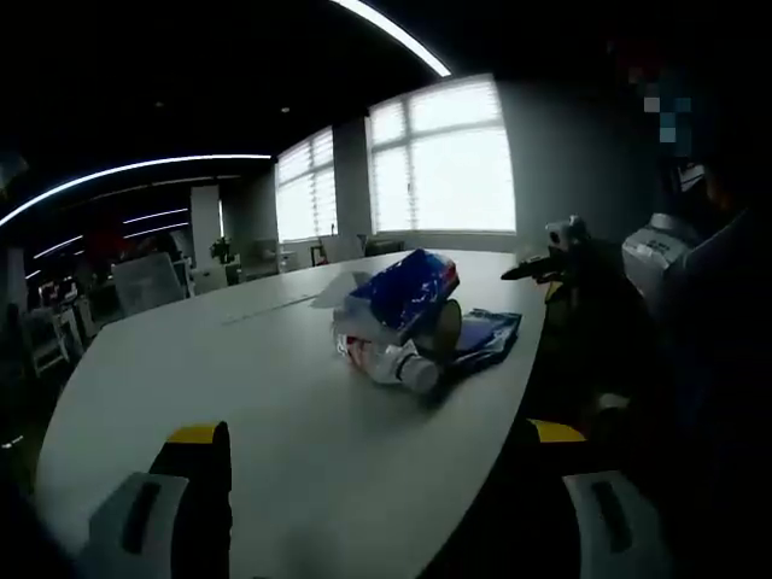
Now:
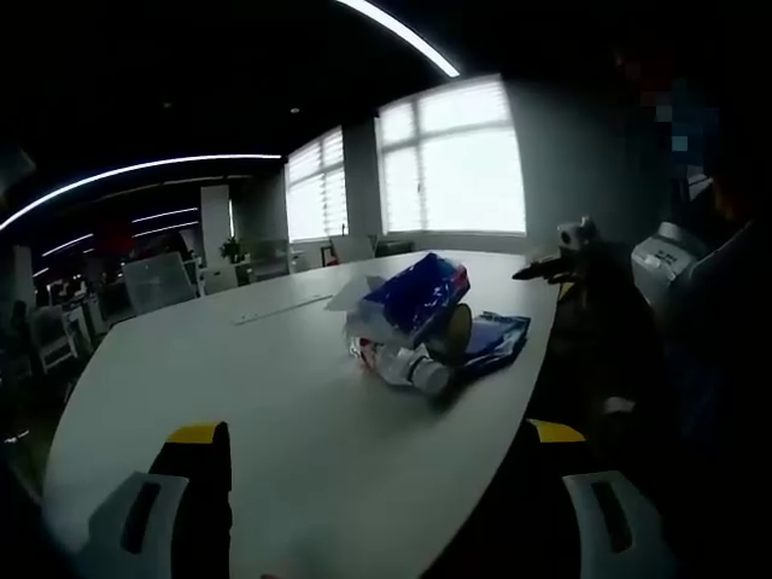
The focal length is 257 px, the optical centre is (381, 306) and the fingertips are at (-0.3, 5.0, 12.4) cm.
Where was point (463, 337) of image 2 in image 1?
[453, 333]
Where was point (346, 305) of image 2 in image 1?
[333, 302]
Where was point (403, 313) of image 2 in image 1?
[391, 310]
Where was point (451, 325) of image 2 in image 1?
[440, 321]
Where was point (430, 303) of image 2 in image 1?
[417, 298]
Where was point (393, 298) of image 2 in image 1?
[380, 294]
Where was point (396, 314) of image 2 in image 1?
[383, 310]
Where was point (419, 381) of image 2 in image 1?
[408, 379]
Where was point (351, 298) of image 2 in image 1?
[337, 295]
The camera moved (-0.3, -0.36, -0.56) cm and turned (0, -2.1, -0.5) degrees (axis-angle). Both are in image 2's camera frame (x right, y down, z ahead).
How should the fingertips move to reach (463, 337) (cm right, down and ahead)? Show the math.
Match in image 1: (453, 333)
Lens distortion: small
Without the rotation = (453, 333) rotated by (0, 2.1, 0.5) degrees = (463, 334)
Shift in y = 334 − 337 = -3 px, too small to triangulate
Depth by eye ≈ 31.5 cm
Right of the camera ≈ 10.5 cm
Down from the camera ≈ 3.9 cm
Offset = (right, down, depth) − fingertips = (10.5, 3.9, 31.5) − (-0.3, 5.0, 12.4) = (10.8, -1.1, 19.1) cm
Is that point where the fingertips would close? no
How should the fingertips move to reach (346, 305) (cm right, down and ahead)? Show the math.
Match in image 1: (333, 302)
Lens distortion: small
Without the rotation = (333, 302) rotated by (0, 2.1, 0.5) degrees = (343, 302)
Shift in x = 343 − 346 = -3 px, too small to triangulate
Depth by eye ≈ 30.8 cm
Right of the camera = (x − centre x) × depth / focal length = (346 − 381) × 30.8 / 257 = -4.2 cm
Down from the camera = (y − centre y) × depth / focal length = (305 − 306) × 30.8 / 257 = -0.1 cm
Offset = (right, down, depth) − fingertips = (-4.2, -0.1, 30.8) − (-0.3, 5.0, 12.4) = (-3.9, -5.1, 18.4) cm
Is that point where the fingertips would close? no
